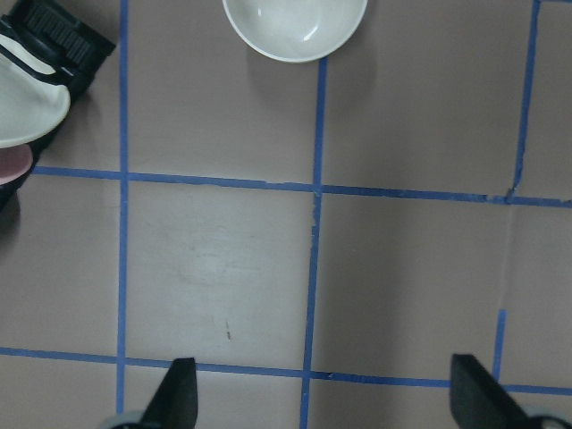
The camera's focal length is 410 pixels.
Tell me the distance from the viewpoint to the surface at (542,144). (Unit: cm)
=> Its depth is about 49.9 centimeters.
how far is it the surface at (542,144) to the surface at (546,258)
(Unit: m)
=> Approximately 0.141 meters.
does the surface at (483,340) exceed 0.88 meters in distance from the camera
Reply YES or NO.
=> NO.
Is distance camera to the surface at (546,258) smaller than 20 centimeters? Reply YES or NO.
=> NO.
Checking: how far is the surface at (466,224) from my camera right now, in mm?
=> It's 510 millimeters away.
